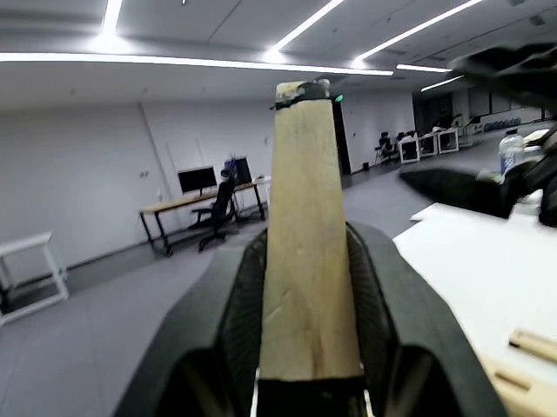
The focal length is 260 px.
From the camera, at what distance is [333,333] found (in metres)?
0.076

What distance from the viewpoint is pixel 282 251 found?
0.280ft

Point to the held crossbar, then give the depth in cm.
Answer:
(306, 200), 9.2 cm

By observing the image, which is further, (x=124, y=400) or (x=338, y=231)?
(x=338, y=231)

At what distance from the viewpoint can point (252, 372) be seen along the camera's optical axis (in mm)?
70

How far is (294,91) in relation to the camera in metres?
0.108

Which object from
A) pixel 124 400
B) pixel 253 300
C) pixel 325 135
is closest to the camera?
pixel 124 400

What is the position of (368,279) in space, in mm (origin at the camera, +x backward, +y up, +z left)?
(-66, -14, -20)

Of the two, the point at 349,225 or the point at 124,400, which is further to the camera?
the point at 349,225

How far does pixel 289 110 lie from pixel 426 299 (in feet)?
0.275

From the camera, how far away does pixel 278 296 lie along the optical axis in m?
0.080

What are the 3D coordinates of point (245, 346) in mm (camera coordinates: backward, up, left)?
(-66, -31, 11)

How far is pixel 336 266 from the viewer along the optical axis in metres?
0.082

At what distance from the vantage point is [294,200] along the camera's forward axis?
0.093m

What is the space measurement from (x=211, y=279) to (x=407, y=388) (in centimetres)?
4.9

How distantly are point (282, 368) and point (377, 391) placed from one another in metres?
0.025

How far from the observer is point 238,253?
2.98 inches
